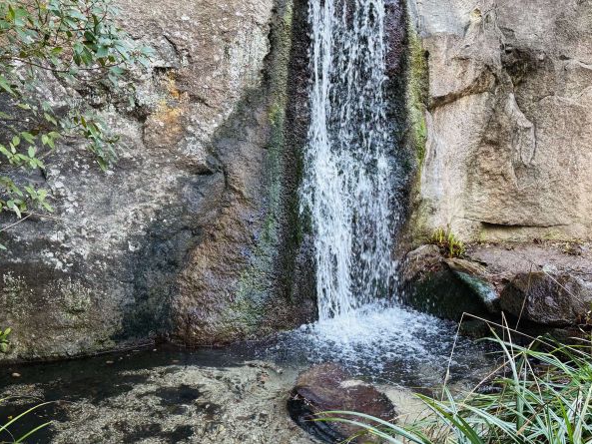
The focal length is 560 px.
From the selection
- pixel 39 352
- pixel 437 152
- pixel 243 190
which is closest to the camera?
pixel 39 352

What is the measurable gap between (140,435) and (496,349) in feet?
8.36

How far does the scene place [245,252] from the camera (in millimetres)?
4332

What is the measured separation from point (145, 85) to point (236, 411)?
2.38 m

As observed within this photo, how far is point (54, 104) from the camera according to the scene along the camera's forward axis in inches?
148

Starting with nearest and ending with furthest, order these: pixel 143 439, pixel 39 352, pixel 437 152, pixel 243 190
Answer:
1. pixel 143 439
2. pixel 39 352
3. pixel 243 190
4. pixel 437 152

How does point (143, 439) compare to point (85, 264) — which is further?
point (85, 264)

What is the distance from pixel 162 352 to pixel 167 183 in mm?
1212

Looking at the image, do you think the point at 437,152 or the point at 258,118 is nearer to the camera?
the point at 258,118

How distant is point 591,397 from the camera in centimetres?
204

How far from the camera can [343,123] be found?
16.0 ft

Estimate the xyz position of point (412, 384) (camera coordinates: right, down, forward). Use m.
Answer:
(0.72, 1.01, 3.55)

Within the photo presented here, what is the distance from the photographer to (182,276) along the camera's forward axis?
412cm

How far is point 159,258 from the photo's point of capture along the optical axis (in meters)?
4.04

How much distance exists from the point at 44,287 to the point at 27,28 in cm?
180

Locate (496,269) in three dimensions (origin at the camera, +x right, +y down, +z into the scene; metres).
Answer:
(1.73, 0.41, 5.00)

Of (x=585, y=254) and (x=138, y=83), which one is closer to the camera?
(x=138, y=83)

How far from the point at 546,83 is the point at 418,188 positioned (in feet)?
6.41

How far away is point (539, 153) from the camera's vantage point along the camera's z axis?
19.2ft

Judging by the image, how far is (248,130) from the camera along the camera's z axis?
4360 mm

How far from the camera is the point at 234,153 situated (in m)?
4.30

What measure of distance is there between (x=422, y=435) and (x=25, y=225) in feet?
9.29

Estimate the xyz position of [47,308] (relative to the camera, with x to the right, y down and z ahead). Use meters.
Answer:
(-1.66, 0.58, 3.68)
